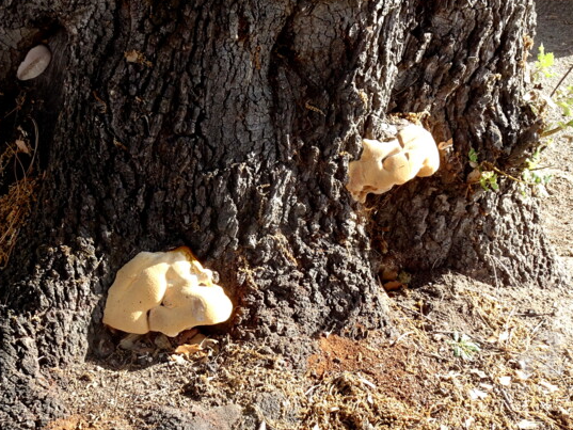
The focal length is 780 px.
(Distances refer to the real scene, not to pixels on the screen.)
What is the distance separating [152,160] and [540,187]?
2.10m

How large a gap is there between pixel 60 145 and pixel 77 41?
0.42m

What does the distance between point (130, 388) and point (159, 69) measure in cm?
124

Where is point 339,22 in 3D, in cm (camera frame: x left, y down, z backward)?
(-21, -75, -304)

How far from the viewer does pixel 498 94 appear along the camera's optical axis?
11.9 ft

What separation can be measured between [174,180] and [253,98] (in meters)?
0.45

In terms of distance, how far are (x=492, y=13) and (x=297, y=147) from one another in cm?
107

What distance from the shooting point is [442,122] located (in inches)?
141

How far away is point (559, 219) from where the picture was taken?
492 centimetres

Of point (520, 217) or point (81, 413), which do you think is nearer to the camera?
point (81, 413)

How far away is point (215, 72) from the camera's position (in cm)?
297

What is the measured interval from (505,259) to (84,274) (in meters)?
2.07

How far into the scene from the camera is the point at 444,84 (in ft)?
11.4

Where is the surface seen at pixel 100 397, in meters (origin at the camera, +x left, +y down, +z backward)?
(0.71, 0.70, -2.99)

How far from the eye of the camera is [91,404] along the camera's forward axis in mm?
2951

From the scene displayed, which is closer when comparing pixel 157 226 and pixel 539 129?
pixel 157 226

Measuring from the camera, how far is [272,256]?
10.6 ft

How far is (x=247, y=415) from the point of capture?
302cm

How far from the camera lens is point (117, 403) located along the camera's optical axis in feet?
9.77

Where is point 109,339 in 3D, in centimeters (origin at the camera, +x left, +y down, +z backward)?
(72, 50, -316)
